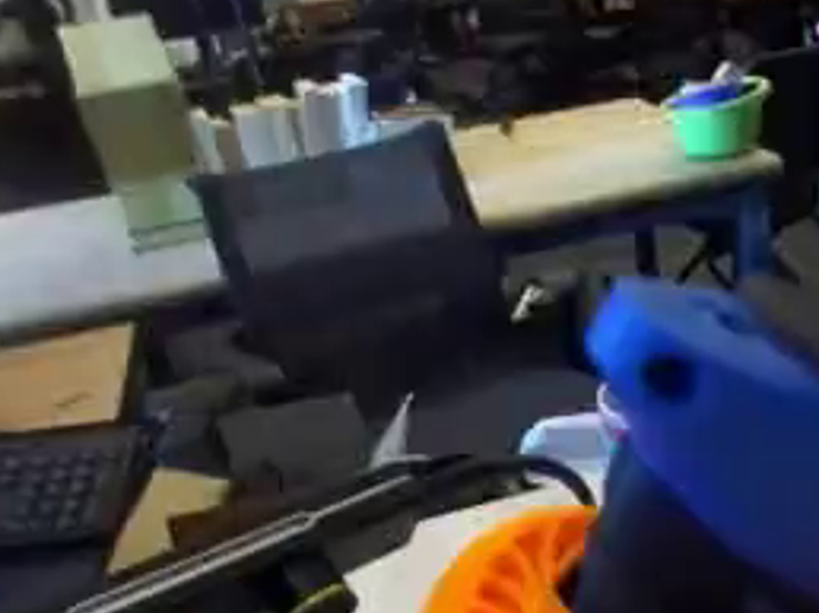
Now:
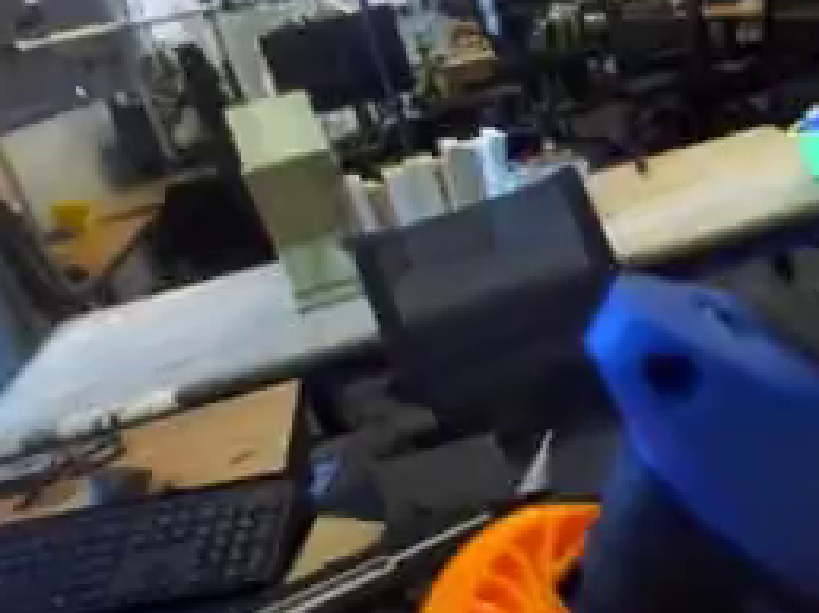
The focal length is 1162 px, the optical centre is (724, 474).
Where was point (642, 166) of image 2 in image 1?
[508, 128]
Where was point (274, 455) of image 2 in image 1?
[106, 402]
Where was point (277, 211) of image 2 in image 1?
[113, 142]
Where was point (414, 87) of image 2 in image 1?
[264, 22]
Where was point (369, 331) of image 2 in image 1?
[213, 278]
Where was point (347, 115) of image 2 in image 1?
[188, 45]
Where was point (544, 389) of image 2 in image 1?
[398, 349]
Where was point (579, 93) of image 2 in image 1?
[441, 45]
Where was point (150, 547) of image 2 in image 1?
out of view
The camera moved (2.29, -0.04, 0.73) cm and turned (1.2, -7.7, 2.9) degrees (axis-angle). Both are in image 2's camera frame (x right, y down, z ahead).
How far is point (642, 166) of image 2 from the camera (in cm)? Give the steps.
In image 1: (508, 128)
Lens distortion: small
With the camera's turn undone = (508, 128) rotated by (-1.2, 7.7, -2.9) degrees = (651, 167)
Parallax in x = 651 - 642 = 9 px, too small to triangulate
Depth ≈ 302.7 cm
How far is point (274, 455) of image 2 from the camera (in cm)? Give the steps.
In image 1: (106, 402)
Lens distortion: small
With the camera's turn undone = (106, 402) rotated by (-1.2, 7.7, -2.9) degrees = (292, 456)
Parallax in x = 292 - 274 = 18 px
Pixels from centre = 292 - 724 = -432 px
Depth = (focal length * move right - pixels from centre * move ahead) / parallax = (1162 * 2.29 - (-432) * 0.73) / 18 = (2660.98 - (-315.36)) / 18 = 2976.34 / 18 = 165.4 cm
